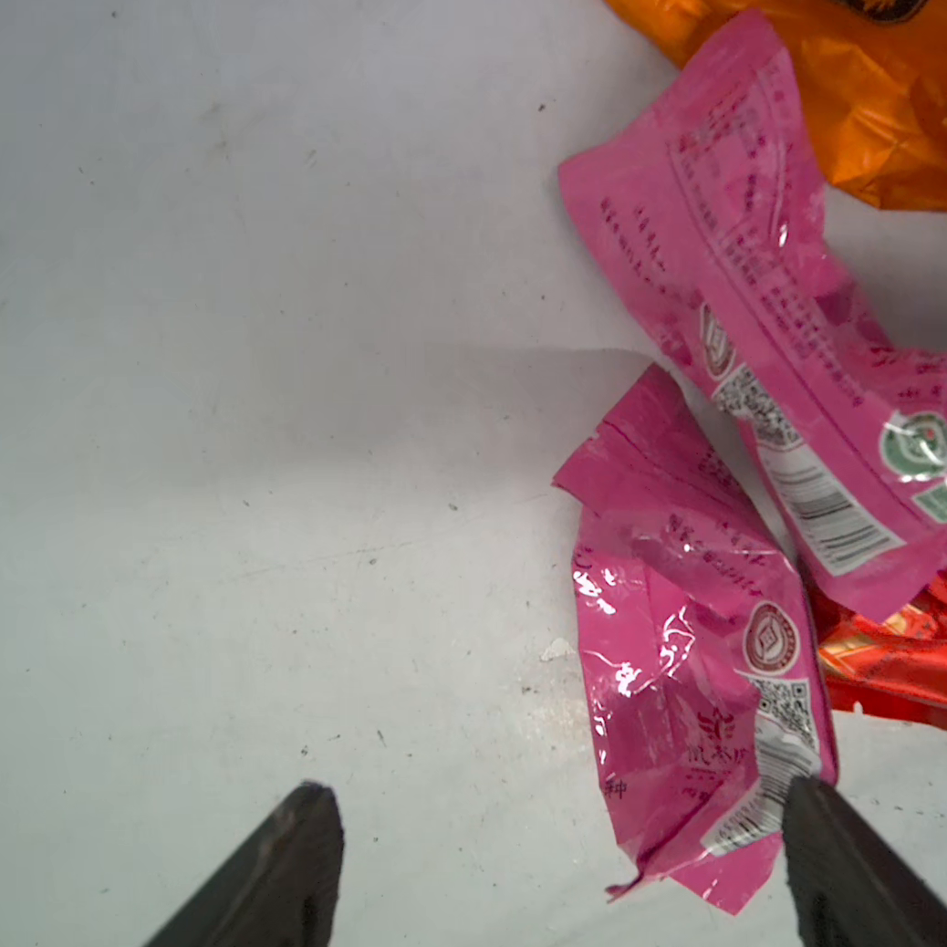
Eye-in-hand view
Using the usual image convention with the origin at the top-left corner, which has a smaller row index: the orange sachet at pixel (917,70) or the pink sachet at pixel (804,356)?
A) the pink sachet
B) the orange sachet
B

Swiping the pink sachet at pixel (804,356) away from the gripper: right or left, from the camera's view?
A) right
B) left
A

